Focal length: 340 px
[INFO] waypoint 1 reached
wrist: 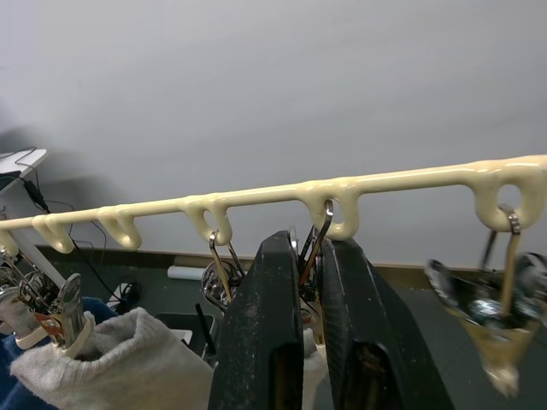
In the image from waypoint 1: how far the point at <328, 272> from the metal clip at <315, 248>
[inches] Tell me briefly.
roughly 0.5 inches

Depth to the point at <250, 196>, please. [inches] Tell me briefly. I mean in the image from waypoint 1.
Close to 4.2 inches.

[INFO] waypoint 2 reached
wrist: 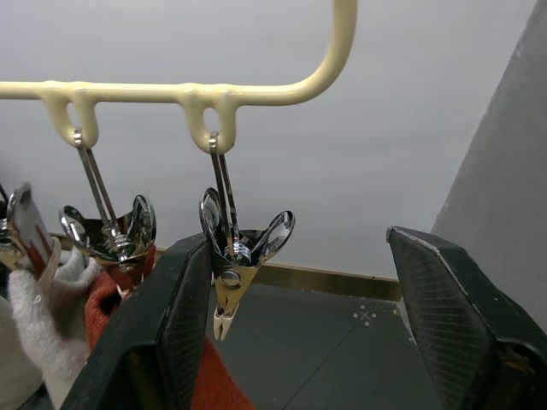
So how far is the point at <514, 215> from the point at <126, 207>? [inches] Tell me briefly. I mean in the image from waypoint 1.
Roughly 5.0 inches.

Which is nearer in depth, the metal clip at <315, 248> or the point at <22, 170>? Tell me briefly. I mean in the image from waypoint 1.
The metal clip at <315, 248>.

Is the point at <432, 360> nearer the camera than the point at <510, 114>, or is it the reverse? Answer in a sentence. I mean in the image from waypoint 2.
The nearer one is the point at <432, 360>.

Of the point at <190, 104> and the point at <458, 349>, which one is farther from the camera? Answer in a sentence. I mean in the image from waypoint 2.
I think the point at <190, 104>.

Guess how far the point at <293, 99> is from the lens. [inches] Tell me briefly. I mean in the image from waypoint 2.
4.5 inches from the camera.

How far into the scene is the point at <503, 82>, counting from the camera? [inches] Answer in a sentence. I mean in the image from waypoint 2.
The camera is 26.3 inches from the point at <503, 82>.

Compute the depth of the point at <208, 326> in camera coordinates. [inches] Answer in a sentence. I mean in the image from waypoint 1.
The point at <208, 326> sits about 38.8 inches away.

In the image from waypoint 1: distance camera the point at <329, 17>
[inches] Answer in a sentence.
The point at <329, 17> sits about 26.9 inches away.

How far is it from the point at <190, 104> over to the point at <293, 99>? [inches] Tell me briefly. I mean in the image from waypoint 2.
Roughly 1.5 inches in a straight line.

